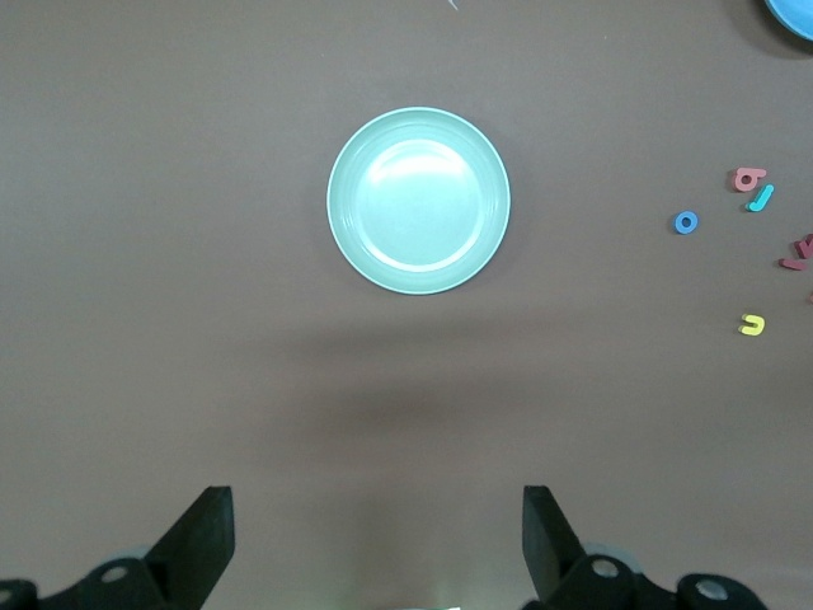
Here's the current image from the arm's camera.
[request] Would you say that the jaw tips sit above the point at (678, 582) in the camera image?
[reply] Yes.
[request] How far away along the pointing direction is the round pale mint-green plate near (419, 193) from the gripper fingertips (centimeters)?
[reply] That'd be 40.1 centimeters.
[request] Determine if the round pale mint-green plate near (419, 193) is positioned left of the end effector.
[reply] no
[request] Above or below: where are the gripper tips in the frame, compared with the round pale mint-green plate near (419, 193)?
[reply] The gripper tips appear below the round pale mint-green plate near (419, 193) in the frame.
